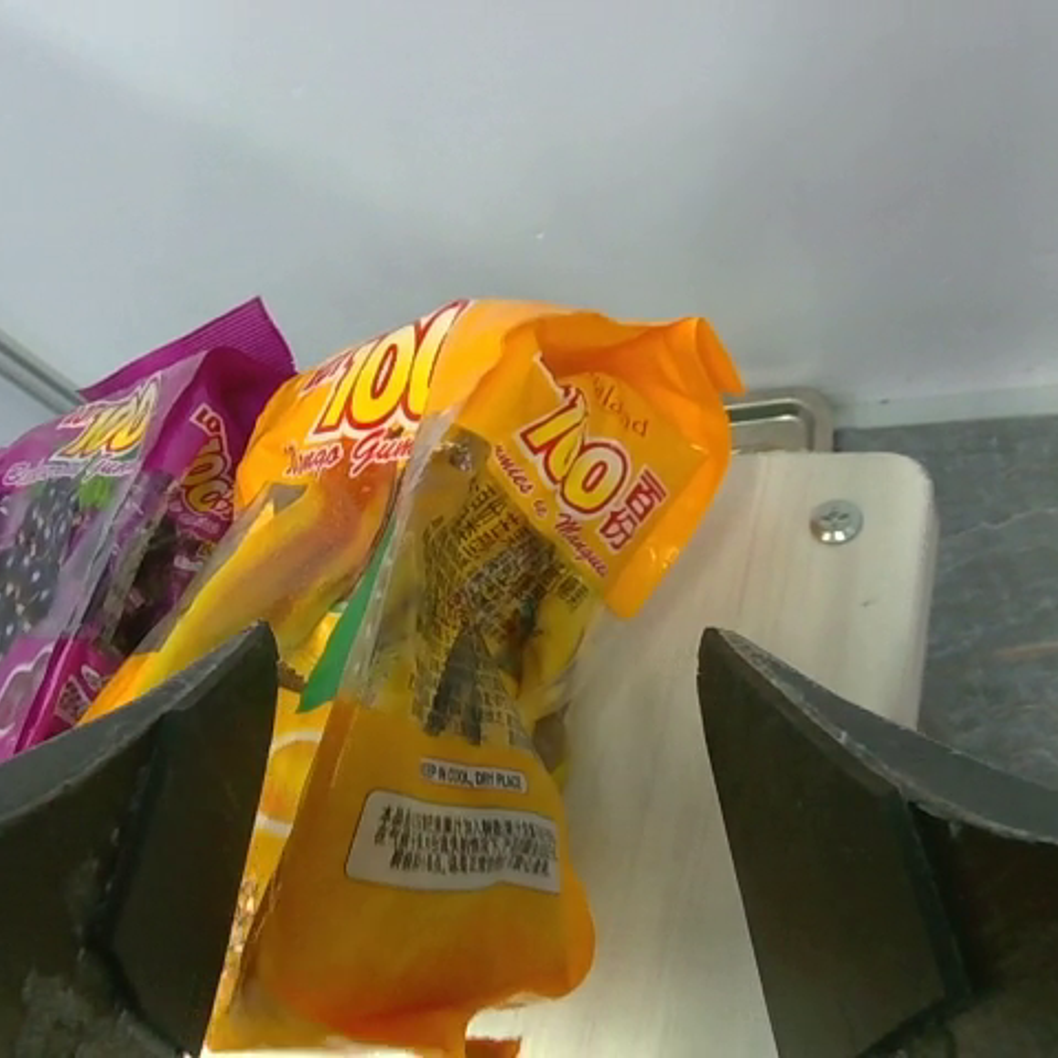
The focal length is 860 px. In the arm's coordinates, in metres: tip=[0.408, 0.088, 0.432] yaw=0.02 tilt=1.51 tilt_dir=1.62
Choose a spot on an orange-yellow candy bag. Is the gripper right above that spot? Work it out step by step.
Orange-yellow candy bag: at (422, 909)
Spot straight below the gripper: (631, 777)
Gap right in the picture ≈ -0.014 m
Gap up in the picture ≈ -0.040 m
Picture right, in the arm's axes = (cos(yaw), sin(yaw)) = (cos(0.02), sin(0.02)) = (1.000, 0.020)
Picture up, in the arm's axes = (-sin(yaw), cos(yaw)) = (-0.020, 1.000)
Move = gap right × picture right + gap up × picture up = -0.014 × (1.000, 0.020) + (-0.040) × (-0.020, 1.000) = (-0.013, -0.040) m
New position = tip + move = (0.408, 0.088) + (-0.013, -0.040) = (0.395, 0.048) m
Distance to move = √((-0.013)² + (-0.040)²) = 0.042 m
Lined up (within 0.02 m)? 0.042 ≥ 0.02, so no
